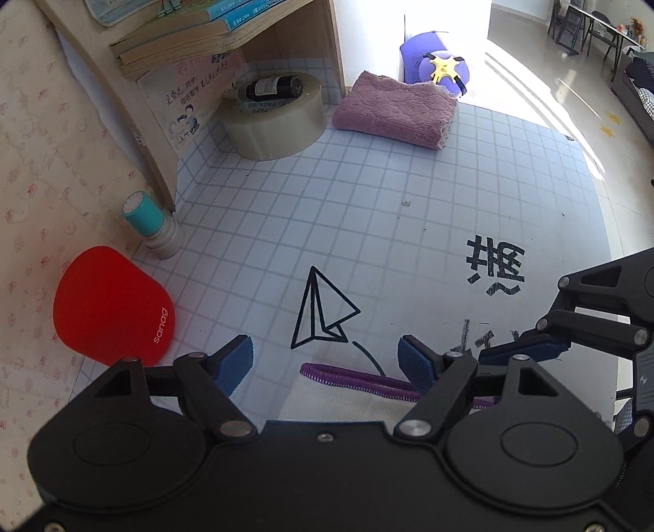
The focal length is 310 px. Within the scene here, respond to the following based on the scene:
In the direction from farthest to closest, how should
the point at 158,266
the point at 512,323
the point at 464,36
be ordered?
the point at 464,36 → the point at 158,266 → the point at 512,323

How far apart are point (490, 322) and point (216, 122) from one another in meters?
0.322

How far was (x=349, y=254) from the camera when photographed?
22.6cm

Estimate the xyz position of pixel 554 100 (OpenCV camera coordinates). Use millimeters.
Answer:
(1673, -1220, 1481)

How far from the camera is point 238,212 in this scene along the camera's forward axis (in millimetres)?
262

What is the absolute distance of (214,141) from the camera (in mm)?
297

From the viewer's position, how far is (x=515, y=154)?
0.847 ft

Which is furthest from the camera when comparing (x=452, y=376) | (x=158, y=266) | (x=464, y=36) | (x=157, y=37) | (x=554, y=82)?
(x=554, y=82)

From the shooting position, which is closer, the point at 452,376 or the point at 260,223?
the point at 452,376

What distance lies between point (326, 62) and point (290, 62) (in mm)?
43

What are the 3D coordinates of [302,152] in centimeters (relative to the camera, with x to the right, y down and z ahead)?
(-2.2, -11.5, 28.9)

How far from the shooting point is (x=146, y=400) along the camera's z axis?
66 millimetres

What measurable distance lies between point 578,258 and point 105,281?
359mm

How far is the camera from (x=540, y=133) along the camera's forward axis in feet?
0.892

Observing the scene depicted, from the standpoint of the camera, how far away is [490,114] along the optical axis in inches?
11.51

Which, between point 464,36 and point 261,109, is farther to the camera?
point 464,36

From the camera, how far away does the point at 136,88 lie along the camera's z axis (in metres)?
0.180

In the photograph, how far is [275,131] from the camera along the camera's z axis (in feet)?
0.856

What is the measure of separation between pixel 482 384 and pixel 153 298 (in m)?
0.201

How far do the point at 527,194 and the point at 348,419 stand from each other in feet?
0.805

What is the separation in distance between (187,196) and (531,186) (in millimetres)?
342

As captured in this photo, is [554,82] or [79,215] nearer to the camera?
[79,215]

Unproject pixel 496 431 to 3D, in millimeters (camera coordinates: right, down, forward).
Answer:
(38, 36, 52)
